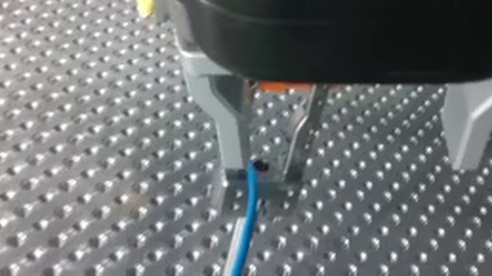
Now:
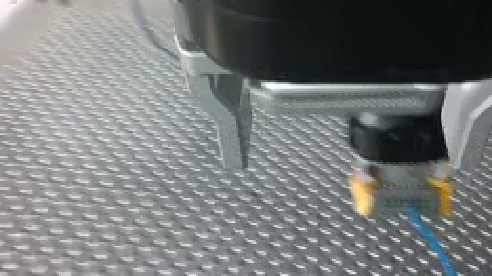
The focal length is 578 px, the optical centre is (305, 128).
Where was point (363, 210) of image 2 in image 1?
[152, 14]
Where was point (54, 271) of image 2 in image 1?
out of view
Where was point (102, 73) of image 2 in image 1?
out of view
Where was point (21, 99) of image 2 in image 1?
out of view
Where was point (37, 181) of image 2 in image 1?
out of view
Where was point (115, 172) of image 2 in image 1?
out of view
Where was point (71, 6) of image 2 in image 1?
out of view
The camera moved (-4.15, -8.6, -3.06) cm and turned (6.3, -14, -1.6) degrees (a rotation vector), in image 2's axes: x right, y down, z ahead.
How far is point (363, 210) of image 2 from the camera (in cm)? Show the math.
Same point in image 1: (152, 14)
Lens distortion: small
Corrected for the turn = (152, 14) rotated by (-6.3, 14, 1.6) degrees = (300, 80)
Disparity in y = 80 − 210 = -130 px
Pixels from centre = 80 − 128 = -48 px
Depth = (focal length × move down − pixels from centre × move ahead) ÷ disparity = (578 × (-8.6) − (-48) × (-3.06)) ÷ (-130) = (-4970.8 − 146.88) ÷ (-130) = -5117.68 ÷ (-130) = 39.4 cm
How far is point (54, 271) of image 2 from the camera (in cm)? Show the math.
Same point in image 1: out of view, so can't triangulate
Estimated depth ≈ 42.7 cm
